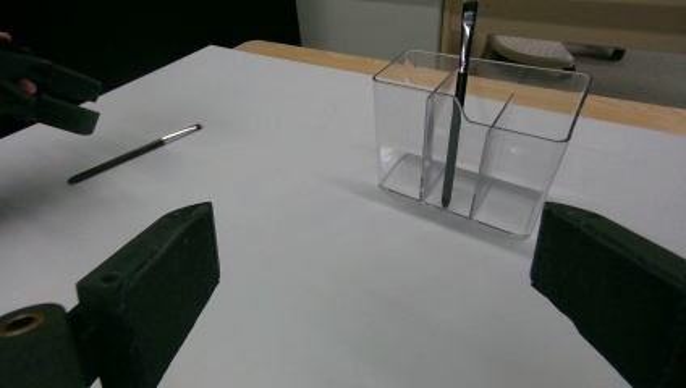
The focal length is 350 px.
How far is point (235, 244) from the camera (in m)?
0.28
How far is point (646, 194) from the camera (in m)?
0.27
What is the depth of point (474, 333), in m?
0.21
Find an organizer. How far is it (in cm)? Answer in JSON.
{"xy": [518, 115], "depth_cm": 26.1}
